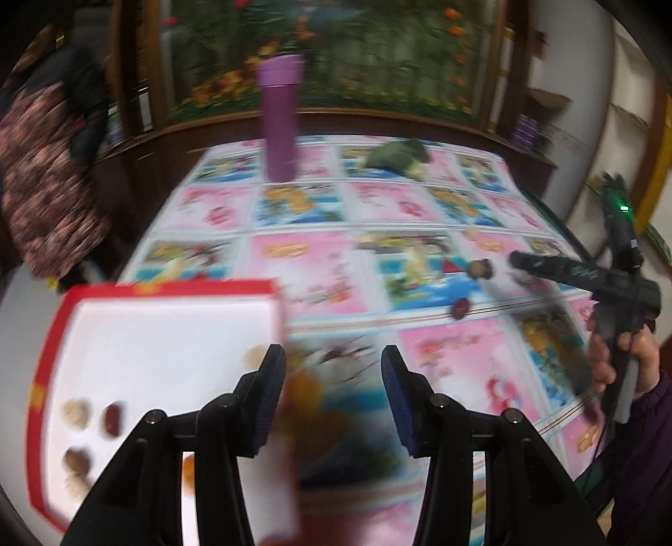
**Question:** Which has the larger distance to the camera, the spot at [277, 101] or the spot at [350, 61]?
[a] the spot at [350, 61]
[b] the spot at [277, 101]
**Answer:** a

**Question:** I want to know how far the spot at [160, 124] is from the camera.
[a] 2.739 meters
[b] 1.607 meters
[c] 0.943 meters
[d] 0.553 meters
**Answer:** c

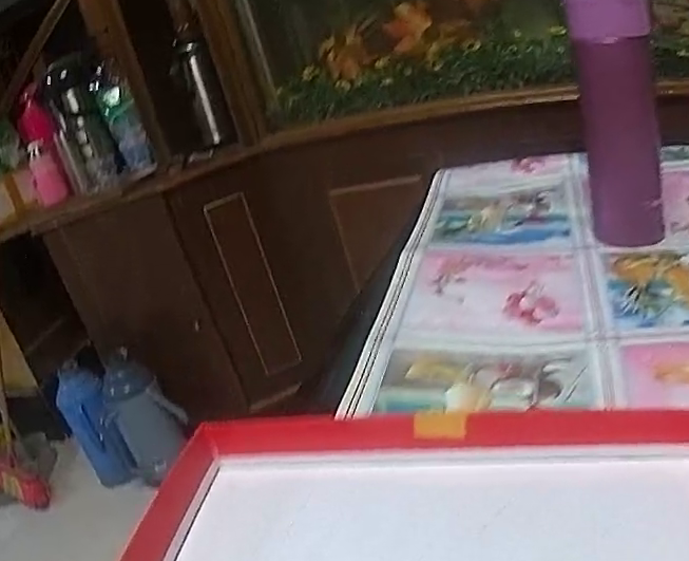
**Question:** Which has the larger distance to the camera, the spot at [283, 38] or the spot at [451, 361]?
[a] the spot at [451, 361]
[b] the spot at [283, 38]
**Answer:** b

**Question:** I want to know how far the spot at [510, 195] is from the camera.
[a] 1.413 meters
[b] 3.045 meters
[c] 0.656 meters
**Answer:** c

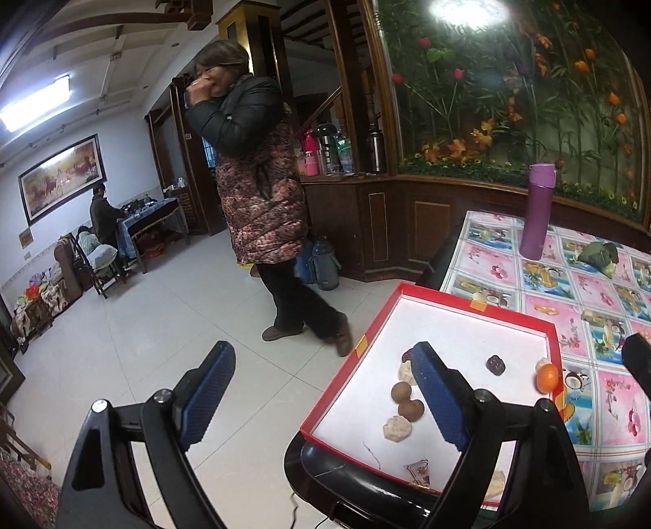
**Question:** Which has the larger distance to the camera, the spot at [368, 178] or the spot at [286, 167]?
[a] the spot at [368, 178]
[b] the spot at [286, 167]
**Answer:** a

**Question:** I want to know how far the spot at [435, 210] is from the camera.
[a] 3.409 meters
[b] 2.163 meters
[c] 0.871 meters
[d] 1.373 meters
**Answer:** d

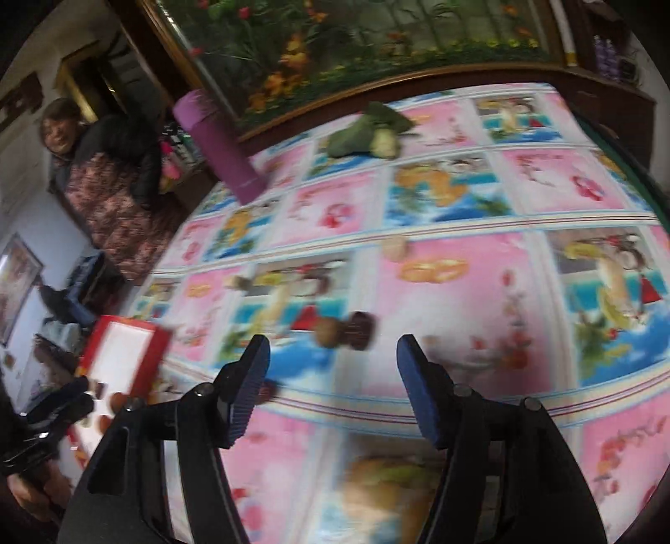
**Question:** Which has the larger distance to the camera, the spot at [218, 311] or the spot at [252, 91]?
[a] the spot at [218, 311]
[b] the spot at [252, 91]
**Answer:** b

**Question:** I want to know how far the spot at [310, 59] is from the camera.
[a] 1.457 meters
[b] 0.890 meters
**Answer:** b

